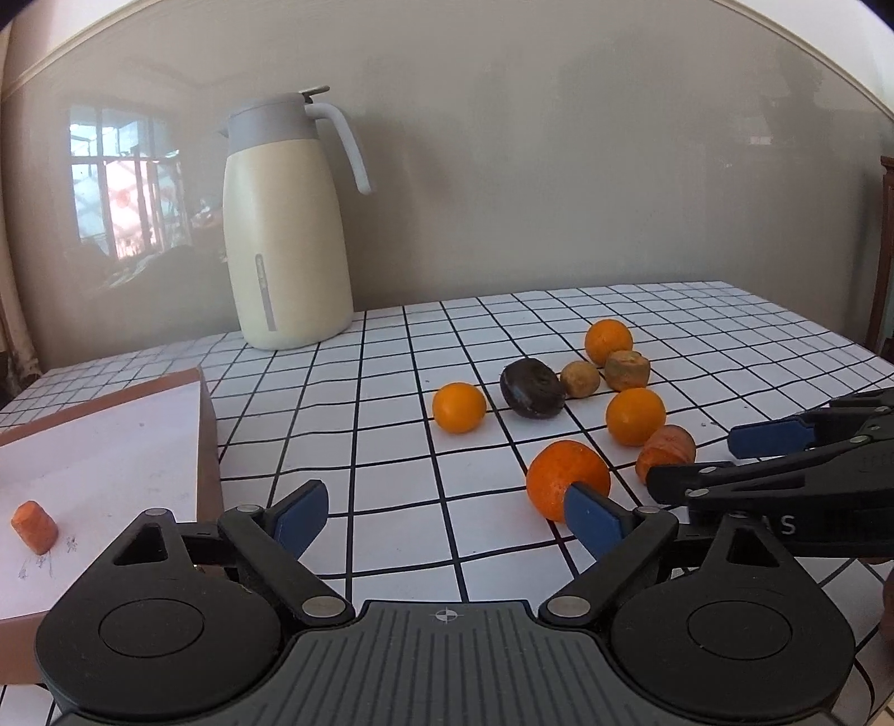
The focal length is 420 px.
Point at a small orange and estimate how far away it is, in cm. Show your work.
Location: (459, 407)
Opposite edges: (432, 408), (486, 408)
Apparent size = 486 − 432 = 54 px
Actual size ≈ 3.4 cm
Depth = focal length × actual size / apparent size = 420 × 3.4 / 54 = 26.4 cm
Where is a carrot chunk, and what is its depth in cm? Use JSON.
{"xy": [667, 455], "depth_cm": 18.3}
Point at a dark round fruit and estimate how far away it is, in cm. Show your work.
Location: (531, 387)
Opposite edges: (515, 361), (548, 418)
Apparent size = √((548 − 515)² + (418 − 361)²) = 66 px
Actual size ≈ 4.2 cm
Depth = focal length × actual size / apparent size = 420 × 4.2 / 66 = 26.7 cm
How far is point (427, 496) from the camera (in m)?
0.211
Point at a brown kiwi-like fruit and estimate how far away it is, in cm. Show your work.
Location: (581, 378)
Opposite edges: (574, 361), (587, 397)
Apparent size = √((587 − 574)² + (397 − 361)²) = 38 px
Actual size ≈ 2.6 cm
Depth = focal length × actual size / apparent size = 420 × 2.6 / 38 = 28.7 cm
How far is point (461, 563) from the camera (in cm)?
16.9
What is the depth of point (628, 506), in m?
0.187
